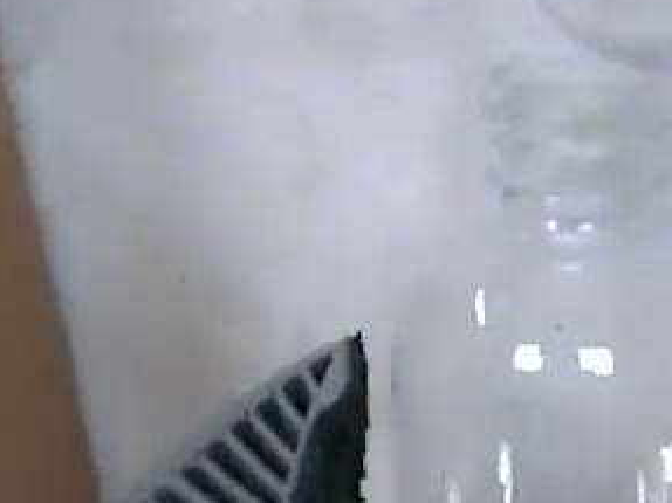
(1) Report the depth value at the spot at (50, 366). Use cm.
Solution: 16.6 centimetres
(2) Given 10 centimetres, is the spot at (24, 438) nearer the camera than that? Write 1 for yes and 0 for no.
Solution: 0
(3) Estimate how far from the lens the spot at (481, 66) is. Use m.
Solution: 0.139 metres
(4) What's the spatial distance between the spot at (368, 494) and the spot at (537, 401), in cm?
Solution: 3.2 centimetres
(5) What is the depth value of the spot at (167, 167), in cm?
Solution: 15.5 centimetres
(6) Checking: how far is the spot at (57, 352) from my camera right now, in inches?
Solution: 6.6 inches
